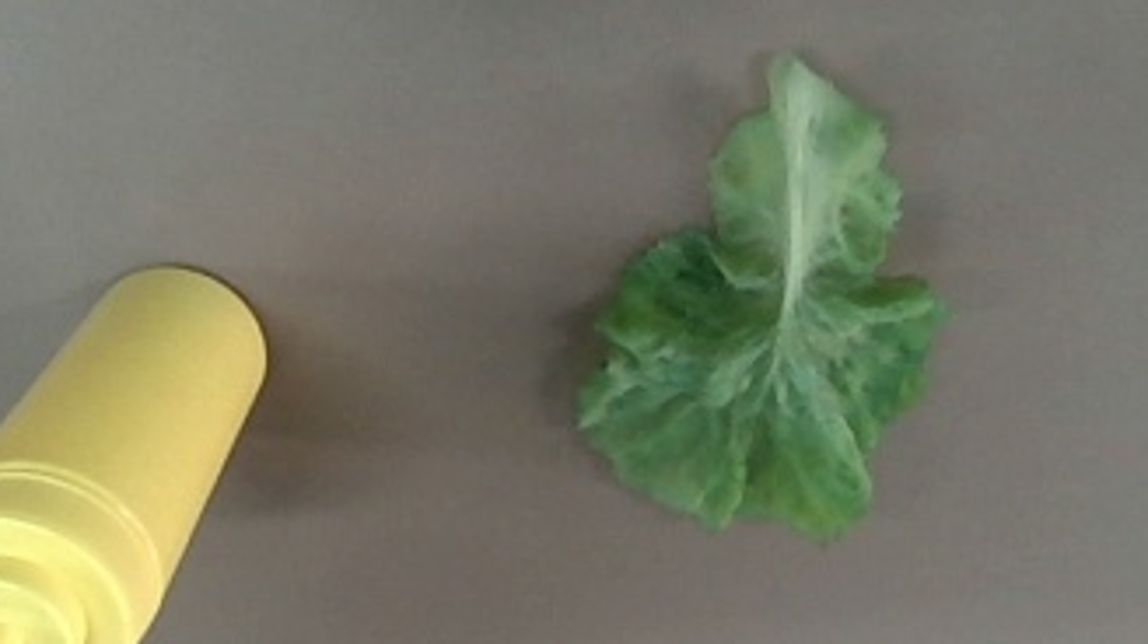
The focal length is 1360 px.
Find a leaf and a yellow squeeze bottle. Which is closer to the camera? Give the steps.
Leaf: at (764, 358), depth: about 45.5 cm
Yellow squeeze bottle: at (33, 579), depth: about 32.4 cm
Compare the depths: 32.4 < 45.5
Answer: yellow squeeze bottle
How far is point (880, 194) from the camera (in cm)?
43.1
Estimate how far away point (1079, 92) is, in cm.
42.7
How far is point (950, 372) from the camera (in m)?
0.476
